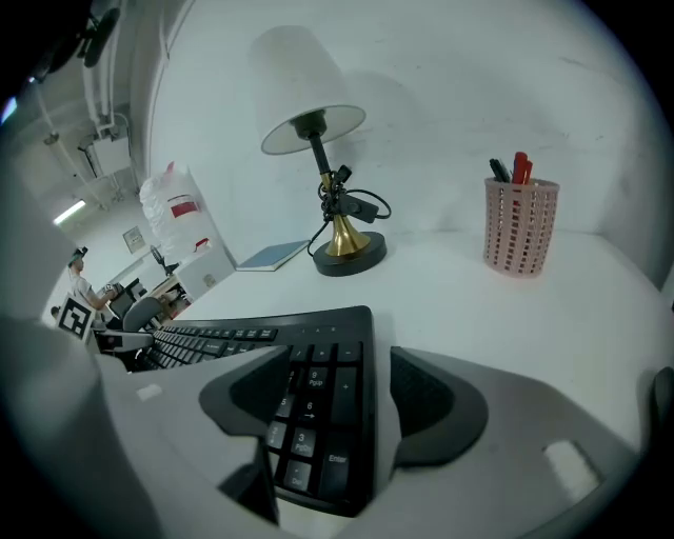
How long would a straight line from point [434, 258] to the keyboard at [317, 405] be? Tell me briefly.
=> Somewhere around 22.9 cm.
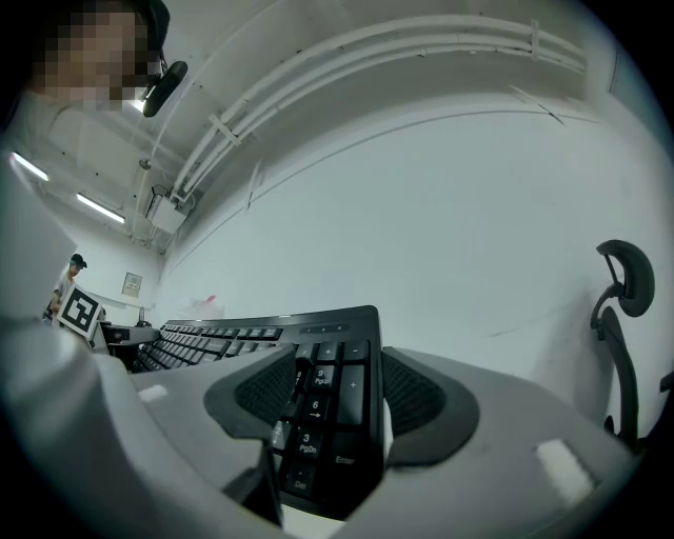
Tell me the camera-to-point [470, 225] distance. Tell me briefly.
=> Estimated at 45.8 cm.
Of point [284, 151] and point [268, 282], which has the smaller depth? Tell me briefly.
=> Point [268, 282], I think.
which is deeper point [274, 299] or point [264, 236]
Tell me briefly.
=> My answer is point [264, 236].
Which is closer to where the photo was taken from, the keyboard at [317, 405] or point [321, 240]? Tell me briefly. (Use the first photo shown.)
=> The keyboard at [317, 405], by the look of it.
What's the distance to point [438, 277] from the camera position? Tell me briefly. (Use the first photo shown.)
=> About 17.9 cm.
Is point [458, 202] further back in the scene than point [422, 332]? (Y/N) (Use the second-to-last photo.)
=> Y.
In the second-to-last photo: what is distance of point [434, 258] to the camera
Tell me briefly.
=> Maybe 21.5 cm.
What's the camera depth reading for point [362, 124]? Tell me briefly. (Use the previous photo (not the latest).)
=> It's roughly 23.1 cm from the lens.
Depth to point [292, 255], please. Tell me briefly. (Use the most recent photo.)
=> Its depth is about 78.1 cm.
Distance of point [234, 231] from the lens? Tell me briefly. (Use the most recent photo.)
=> It's 120.6 cm away.
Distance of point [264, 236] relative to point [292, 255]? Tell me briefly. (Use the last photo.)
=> Around 31.9 cm.
